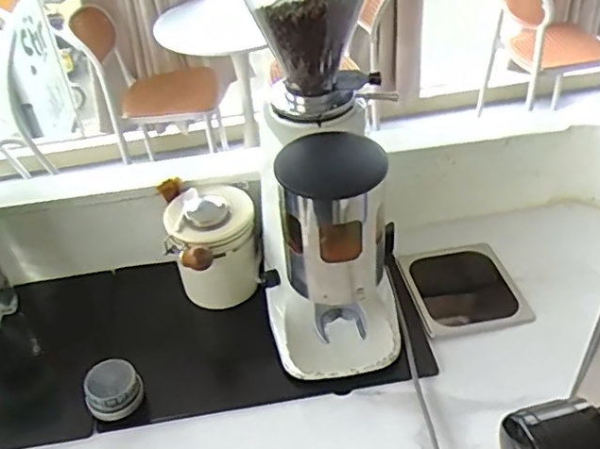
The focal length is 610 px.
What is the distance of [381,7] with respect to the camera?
195.1 centimetres

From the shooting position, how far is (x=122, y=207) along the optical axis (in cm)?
88.5

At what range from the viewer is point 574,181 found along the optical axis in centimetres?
99.8

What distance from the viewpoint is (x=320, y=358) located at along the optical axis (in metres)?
0.788

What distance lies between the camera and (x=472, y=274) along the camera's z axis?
938 millimetres

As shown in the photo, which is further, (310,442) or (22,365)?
(22,365)

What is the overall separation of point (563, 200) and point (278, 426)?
605 millimetres

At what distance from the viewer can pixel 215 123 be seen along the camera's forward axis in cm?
239.8

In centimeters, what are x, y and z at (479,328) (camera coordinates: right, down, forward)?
(25.3, 14.7, 85.9)

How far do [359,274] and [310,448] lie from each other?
0.224 m

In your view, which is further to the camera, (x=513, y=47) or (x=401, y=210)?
(x=513, y=47)

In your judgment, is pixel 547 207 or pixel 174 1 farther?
pixel 174 1

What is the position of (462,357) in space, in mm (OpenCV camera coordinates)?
(219, 180, 821)

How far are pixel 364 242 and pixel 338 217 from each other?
0.049m

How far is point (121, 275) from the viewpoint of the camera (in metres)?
0.973

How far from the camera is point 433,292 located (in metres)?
0.928

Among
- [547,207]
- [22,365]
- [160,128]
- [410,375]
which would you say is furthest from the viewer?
[160,128]

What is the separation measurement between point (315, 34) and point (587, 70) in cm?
207.0

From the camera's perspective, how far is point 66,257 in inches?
36.60

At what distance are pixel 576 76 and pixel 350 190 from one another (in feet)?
6.928

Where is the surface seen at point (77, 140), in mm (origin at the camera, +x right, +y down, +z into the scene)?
(-851, -324, 2356)

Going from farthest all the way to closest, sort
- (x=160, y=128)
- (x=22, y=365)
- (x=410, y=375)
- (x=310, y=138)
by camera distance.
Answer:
(x=160, y=128), (x=22, y=365), (x=410, y=375), (x=310, y=138)

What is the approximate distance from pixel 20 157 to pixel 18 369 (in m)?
1.468
